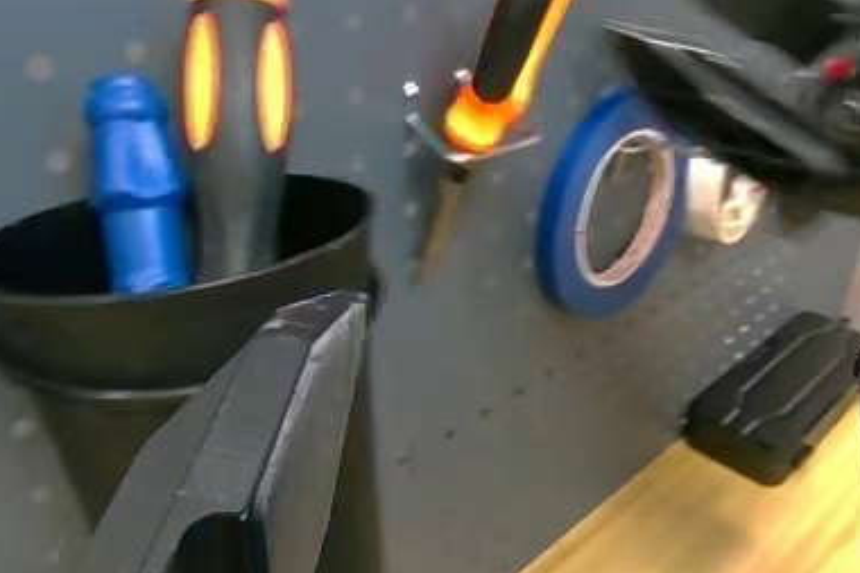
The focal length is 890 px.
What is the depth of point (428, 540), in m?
0.396
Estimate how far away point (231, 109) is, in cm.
22.0
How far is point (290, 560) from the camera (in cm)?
9.0
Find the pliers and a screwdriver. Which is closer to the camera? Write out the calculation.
Pliers: at (849, 139), depth ~ 31.0 cm
Screwdriver: at (236, 44), depth ~ 22.2 cm
Compare the depths: 22.2 < 31.0
Closer: screwdriver
